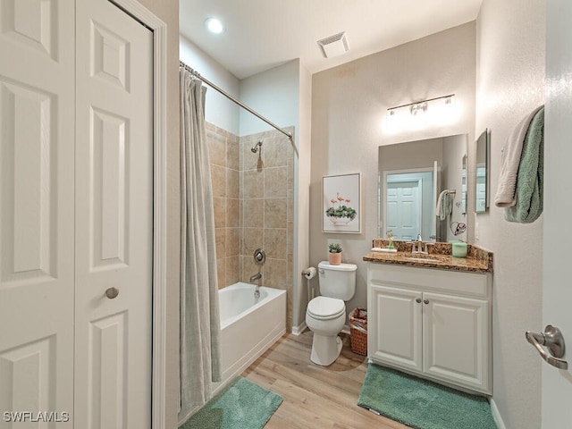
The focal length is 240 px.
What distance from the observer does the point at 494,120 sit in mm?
1492

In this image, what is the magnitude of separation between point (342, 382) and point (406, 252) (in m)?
1.20

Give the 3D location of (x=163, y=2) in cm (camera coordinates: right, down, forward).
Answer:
(-57, -98, 109)

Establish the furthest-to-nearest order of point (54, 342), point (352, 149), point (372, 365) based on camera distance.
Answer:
1. point (352, 149)
2. point (372, 365)
3. point (54, 342)

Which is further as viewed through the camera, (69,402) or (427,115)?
(427,115)

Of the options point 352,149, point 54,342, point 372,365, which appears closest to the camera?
point 54,342

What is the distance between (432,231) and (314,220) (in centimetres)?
114

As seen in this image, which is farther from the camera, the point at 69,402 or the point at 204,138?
the point at 204,138

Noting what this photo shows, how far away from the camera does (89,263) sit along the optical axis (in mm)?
862

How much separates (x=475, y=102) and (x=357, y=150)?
0.99 meters

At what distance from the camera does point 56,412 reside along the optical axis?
78 cm

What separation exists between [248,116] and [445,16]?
6.47ft

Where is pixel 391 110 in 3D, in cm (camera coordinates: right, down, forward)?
(101, -100, 225)

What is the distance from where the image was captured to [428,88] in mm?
2133

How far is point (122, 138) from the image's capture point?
0.96 meters

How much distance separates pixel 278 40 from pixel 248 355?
279 centimetres

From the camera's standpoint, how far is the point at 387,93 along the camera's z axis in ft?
7.52

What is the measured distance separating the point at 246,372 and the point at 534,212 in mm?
2010

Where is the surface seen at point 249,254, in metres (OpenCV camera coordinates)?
(-0.42, 0.46, 2.71)

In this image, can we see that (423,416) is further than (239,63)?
No

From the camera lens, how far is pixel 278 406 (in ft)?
4.99

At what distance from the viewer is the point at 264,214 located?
2629mm

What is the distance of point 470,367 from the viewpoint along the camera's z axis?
155 centimetres
